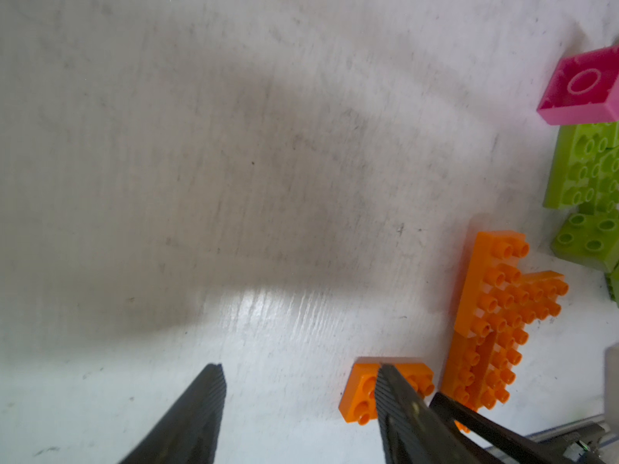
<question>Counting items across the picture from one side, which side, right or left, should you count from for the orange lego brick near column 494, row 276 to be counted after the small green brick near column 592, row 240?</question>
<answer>right</answer>
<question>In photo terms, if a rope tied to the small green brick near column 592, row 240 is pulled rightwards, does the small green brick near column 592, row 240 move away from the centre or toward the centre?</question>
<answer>away from the centre</answer>
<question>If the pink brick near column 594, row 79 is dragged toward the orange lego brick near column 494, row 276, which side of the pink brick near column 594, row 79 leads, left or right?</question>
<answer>left</answer>
